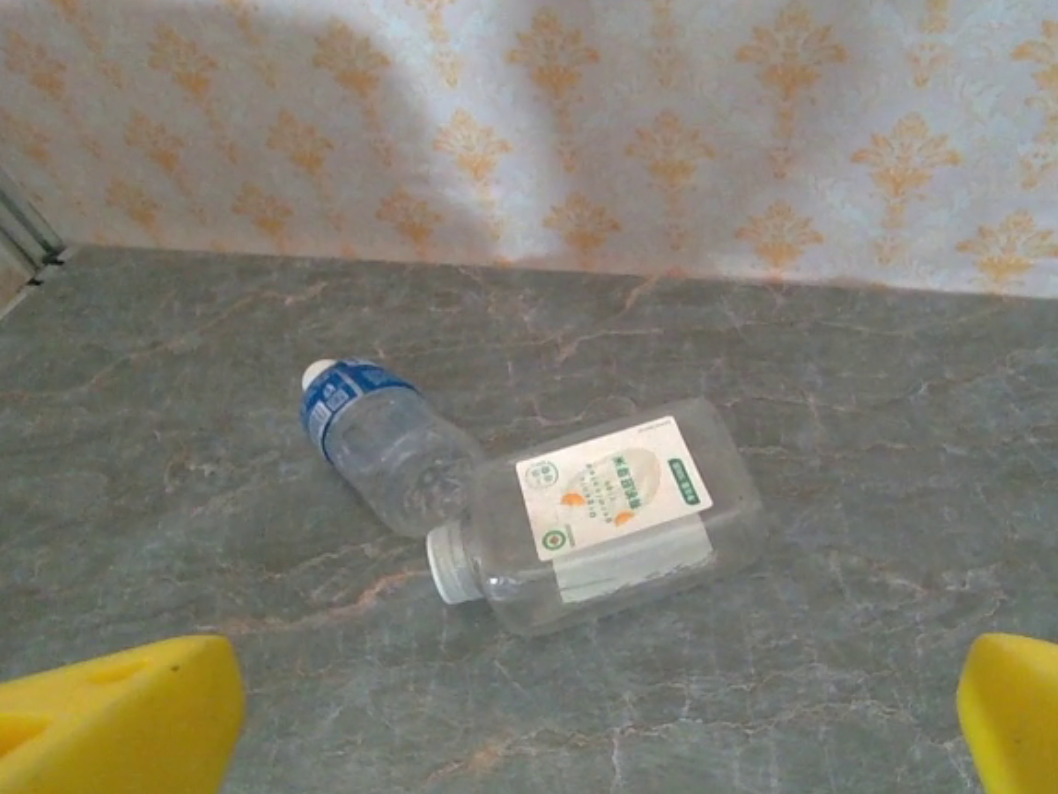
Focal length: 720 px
The white-labelled bottle near (x=609, y=518): how long?
It's 16.0 centimeters long.

Camera-to-label near (x=345, y=380) range?
That's 41.9 centimeters.

Any idea how wide the white-labelled bottle near (x=609, y=518) is?
Around 9.2 centimeters across.

